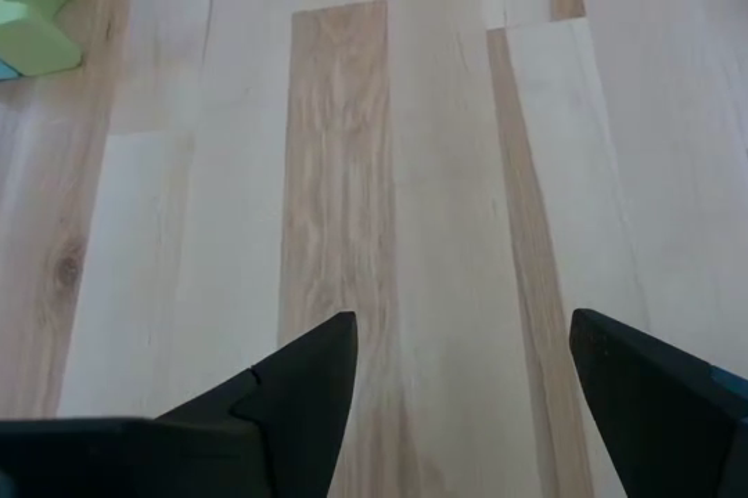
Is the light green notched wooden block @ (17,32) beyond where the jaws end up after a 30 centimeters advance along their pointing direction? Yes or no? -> No.
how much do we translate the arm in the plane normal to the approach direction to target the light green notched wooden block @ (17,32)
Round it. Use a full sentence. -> You point straight at the light green notched wooden block @ (17,32) after moving 19 centimeters to the left and 8 centimeters up.
